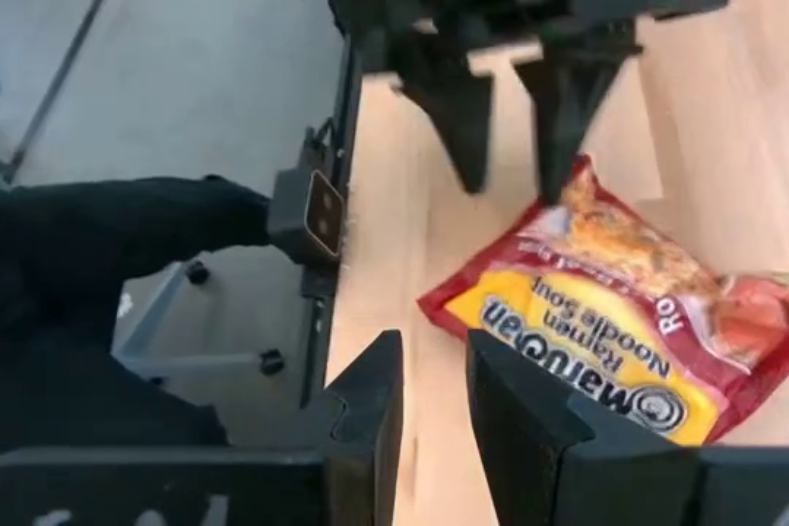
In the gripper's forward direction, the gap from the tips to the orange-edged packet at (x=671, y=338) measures 0.074 metres.
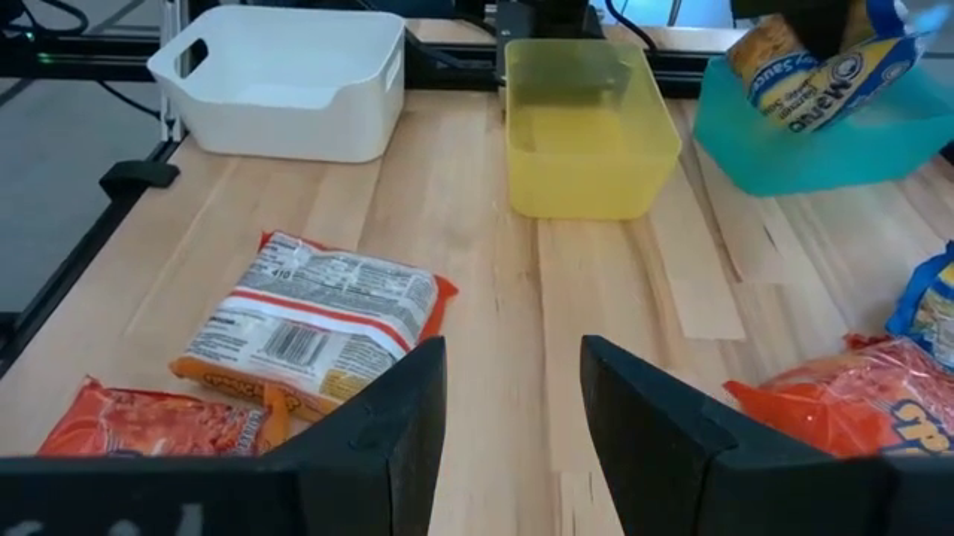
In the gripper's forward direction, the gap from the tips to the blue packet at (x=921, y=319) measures 0.171 metres.
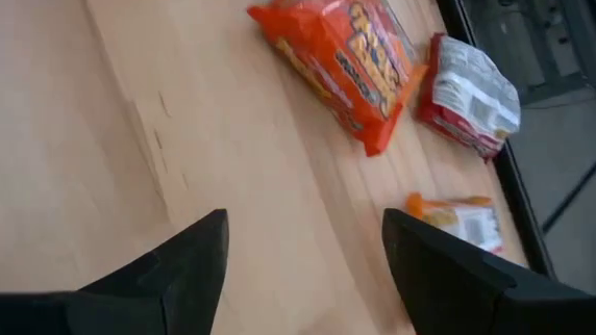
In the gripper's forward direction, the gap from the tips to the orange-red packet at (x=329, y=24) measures 0.155 metres.
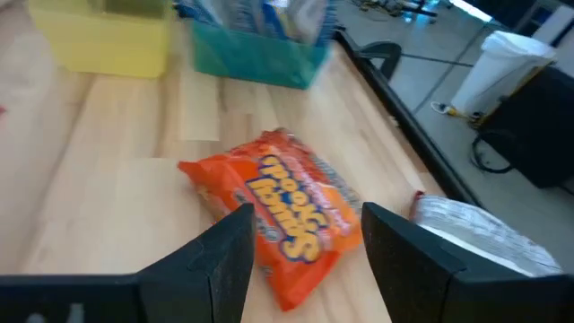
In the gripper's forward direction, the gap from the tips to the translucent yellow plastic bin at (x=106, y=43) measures 0.238 metres.
